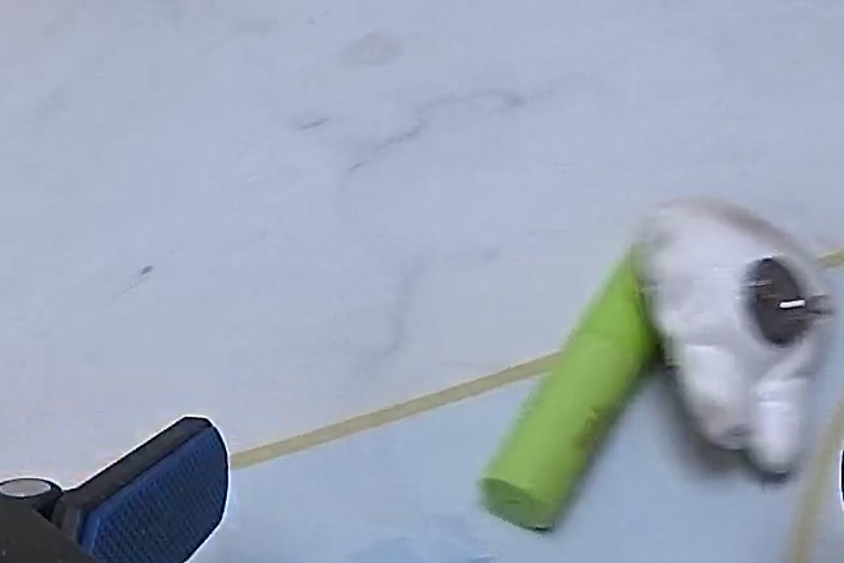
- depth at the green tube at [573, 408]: 190 millimetres
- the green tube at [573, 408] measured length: 56 millimetres
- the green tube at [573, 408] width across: 17 millimetres
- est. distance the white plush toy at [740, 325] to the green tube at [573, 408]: 37 millimetres
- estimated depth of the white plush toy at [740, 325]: 190 millimetres
